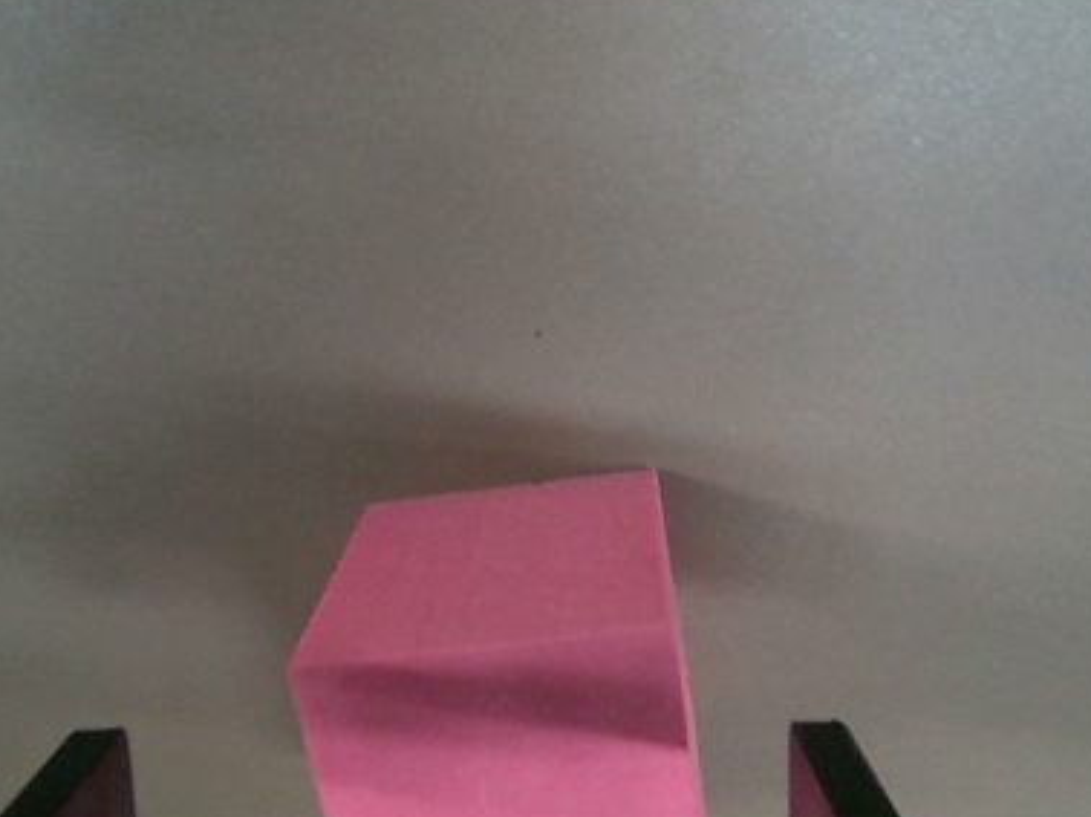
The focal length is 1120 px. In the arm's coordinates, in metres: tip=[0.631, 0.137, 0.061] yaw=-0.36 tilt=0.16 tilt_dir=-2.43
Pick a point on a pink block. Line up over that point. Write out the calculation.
Pink block: pixel (489, 659)
Going straight down, the gripper lands at: (464, 740)
Offset right in the image ≈ 0.003 m
Offset up in the image ≈ 0.014 m
Image right, in the arm's axes = (cos(yaw), sin(yaw)) = (cos(-0.36), sin(-0.36)) = (0.936, -0.352)
Image up, in the arm's axes = (-sin(yaw), cos(yaw)) = (0.352, 0.936)
Move = offset right · image right + offset up · image up = 0.003 · (0.936, -0.352) + 0.014 · (0.352, 0.936) = (0.008, 0.012) m
New position = tip + move = (0.631, 0.137) + (0.008, 0.012) = (0.639, 0.149) m
Distance to move = √(0.008² + 0.012²) = 0.014 m
Already lined up (within 0.02 m)? 0.014 < 0.02, so yes
